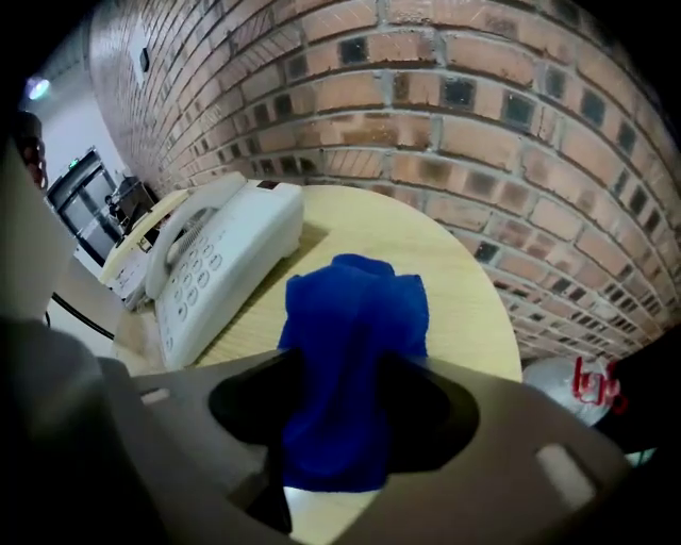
From the lens, point (266,228) is about 5in away.
Point (226,327) and point (300,128) differ in depth, and the closer of them is point (226,327).
Relative to the camera, point (267,223) sits at a depth of 5in.
Between point (210,331) and point (348,175), the greater distance from the camera belongs to point (348,175).
